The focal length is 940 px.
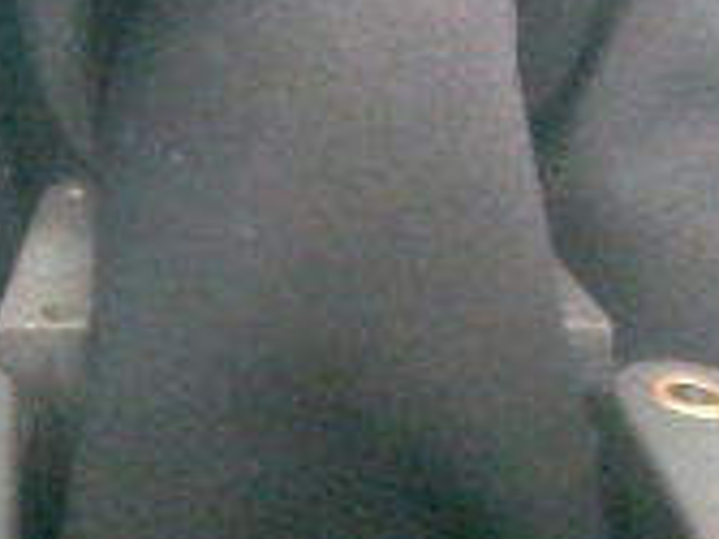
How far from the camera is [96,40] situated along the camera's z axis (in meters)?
0.094

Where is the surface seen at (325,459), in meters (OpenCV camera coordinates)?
(-0.003, 0.013, 0.069)

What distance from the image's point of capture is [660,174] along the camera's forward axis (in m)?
0.121

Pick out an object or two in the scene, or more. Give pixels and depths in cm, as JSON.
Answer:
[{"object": "black garment", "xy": [294, 321], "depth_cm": 7.1}]

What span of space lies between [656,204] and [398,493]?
0.064 m

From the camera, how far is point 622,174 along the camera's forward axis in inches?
4.77

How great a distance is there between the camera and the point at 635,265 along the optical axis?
4.60 inches

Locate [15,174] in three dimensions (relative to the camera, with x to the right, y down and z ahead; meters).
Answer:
(-0.043, -0.012, 0.112)

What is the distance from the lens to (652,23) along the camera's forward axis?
0.423 ft

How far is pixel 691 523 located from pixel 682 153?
2.61 inches

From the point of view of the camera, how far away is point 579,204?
121 millimetres

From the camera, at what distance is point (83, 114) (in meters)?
0.097

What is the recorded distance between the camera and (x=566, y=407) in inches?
2.89
